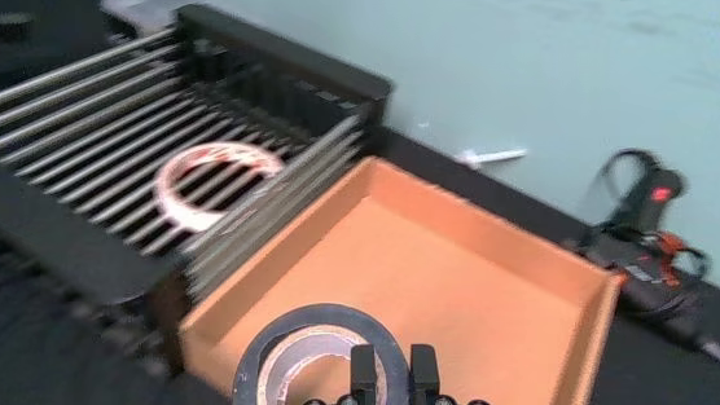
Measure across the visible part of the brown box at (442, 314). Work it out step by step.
Physical span ≈ 21.3 cm
Opposite edges: (247, 262), (598, 357)
Span in pixels = sqrt((598 - 247)^2 + (357 - 262)^2) = 364 px
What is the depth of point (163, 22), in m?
0.511
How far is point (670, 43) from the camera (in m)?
0.354
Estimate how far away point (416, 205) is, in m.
0.403
